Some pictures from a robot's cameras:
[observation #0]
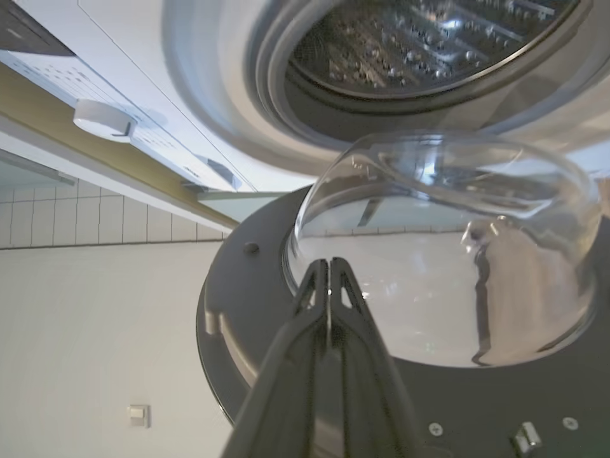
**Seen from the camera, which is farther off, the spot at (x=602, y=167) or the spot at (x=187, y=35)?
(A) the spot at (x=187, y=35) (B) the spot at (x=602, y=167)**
B

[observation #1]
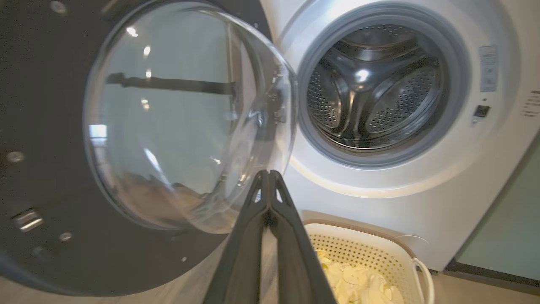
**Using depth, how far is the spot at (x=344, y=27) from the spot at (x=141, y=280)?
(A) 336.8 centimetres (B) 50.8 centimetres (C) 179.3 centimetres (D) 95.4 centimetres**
B

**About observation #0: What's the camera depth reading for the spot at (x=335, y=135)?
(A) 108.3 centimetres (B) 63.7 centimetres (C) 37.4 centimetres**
C

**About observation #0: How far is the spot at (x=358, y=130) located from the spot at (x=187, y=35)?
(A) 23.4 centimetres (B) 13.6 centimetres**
A

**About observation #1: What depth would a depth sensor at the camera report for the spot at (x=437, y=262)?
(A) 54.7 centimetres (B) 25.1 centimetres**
A

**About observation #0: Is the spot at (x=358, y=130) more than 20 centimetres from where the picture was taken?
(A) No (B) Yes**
B

